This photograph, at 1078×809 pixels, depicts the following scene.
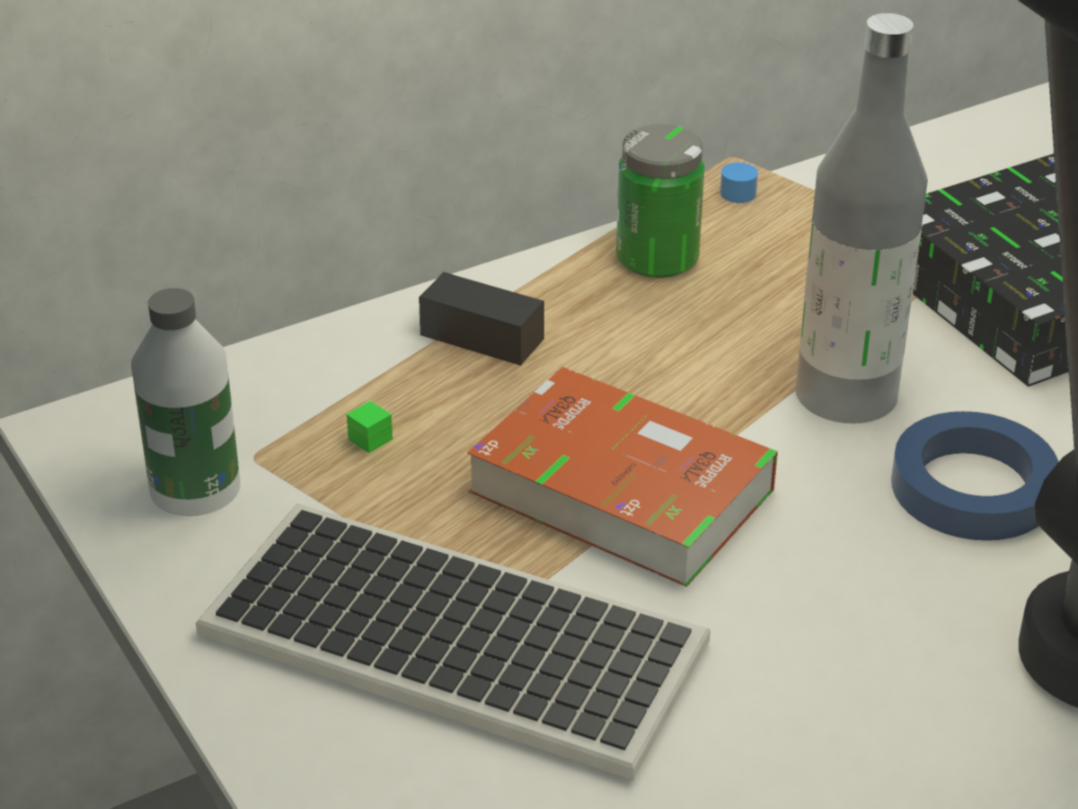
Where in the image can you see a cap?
[738,182]

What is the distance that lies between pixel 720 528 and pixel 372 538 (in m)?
0.232

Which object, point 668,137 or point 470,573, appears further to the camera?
point 668,137

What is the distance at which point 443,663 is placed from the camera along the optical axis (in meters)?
1.254

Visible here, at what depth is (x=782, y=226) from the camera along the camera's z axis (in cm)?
168.7

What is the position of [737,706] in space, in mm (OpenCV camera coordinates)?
(123, 186, 1248)

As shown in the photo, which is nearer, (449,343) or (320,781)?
(320,781)

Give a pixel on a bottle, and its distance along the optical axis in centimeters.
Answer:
(864, 244), 138.1 centimeters

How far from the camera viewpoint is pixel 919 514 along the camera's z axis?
1.384 meters

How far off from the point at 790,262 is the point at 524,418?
0.333 meters

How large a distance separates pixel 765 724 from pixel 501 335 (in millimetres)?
412

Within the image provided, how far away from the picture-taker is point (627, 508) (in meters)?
1.343

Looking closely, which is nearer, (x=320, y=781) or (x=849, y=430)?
(x=320, y=781)

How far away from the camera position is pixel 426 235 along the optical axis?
201.4cm

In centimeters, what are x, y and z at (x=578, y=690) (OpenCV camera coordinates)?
(2.4, 17.5, 123.4)

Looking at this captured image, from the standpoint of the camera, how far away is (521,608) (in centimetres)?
129.2

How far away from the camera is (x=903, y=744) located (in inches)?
48.14

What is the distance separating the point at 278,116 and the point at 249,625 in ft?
2.283

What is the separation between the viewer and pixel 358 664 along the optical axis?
125.6 centimetres
